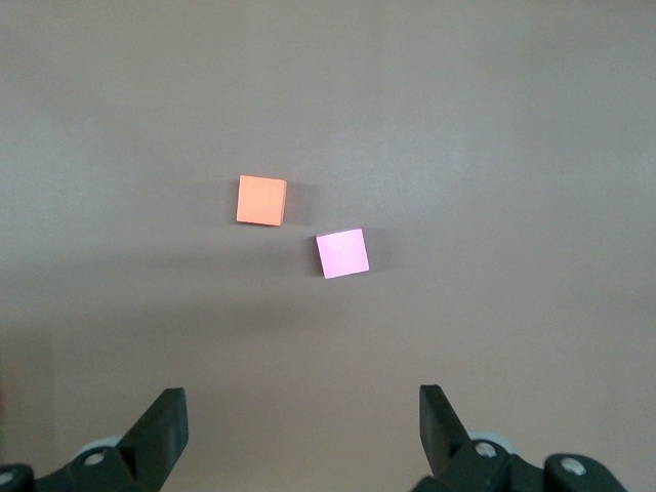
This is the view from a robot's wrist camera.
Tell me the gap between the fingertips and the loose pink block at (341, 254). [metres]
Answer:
0.382 m
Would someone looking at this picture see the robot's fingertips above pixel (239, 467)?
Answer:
yes
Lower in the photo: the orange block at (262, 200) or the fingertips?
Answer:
the fingertips
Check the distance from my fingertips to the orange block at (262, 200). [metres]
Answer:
0.396 m
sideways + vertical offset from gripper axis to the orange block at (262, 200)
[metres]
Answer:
0.076 m left and 0.080 m up
